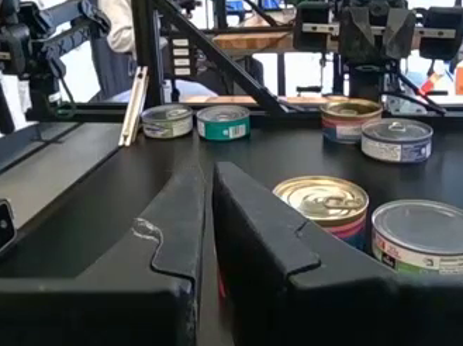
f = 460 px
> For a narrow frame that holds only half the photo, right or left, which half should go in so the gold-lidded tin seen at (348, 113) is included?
Right
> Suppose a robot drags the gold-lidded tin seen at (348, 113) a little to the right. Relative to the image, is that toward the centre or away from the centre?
Away from the centre
